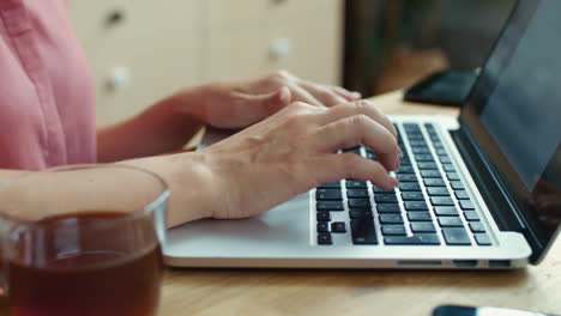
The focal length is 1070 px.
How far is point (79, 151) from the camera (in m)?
0.888
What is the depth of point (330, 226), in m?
0.679
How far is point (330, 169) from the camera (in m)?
0.693
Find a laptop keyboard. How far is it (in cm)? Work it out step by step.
Position in the image: (404, 205)
Opposite edges: (317, 211), (466, 193)
Apparent size = √((466 - 317)² + (211 - 193)²) = 150 px
Actual size ≈ 9.9 cm
Distance = focal length × actual size / apparent size = 1070 × 9.9 / 150 = 70.6 cm
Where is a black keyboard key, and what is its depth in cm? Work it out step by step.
Position in the image: (412, 239)
Opposite edges: (384, 239), (439, 239)
Apparent size = 439 - 384 = 55 px
Actual size ≈ 3.4 cm
Distance = focal length × actual size / apparent size = 1070 × 3.4 / 55 = 66.1 cm
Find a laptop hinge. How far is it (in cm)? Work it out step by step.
Position in the image: (488, 184)
Opposite edges: (457, 131), (526, 237)
Apparent size = √((526 - 457)² + (237 - 131)²) = 126 px
Actual size ≈ 8.7 cm
Distance = focal length × actual size / apparent size = 1070 × 8.7 / 126 = 73.9 cm
